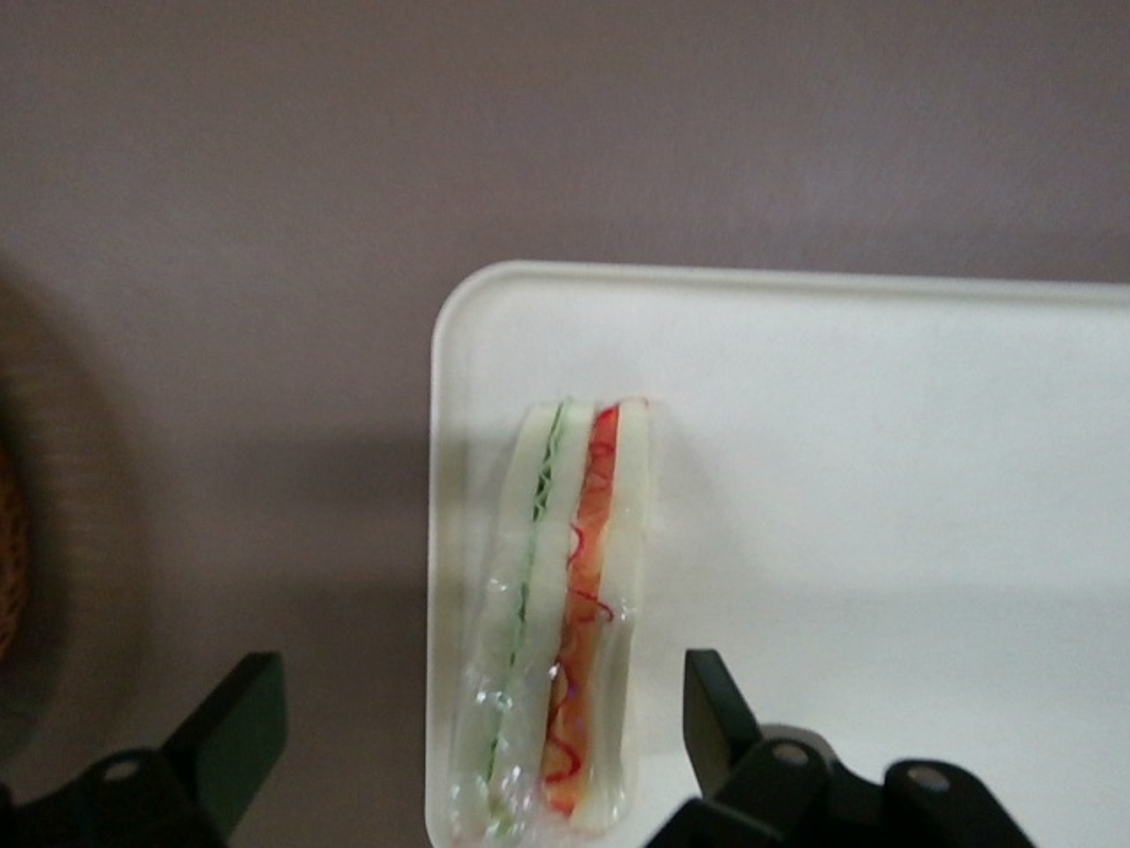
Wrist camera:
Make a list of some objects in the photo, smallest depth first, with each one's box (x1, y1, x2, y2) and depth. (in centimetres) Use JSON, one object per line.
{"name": "wrapped sandwich", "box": [452, 399, 648, 843], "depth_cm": 22.6}
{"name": "white plastic tray", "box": [427, 263, 1130, 846], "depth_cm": 26.1}

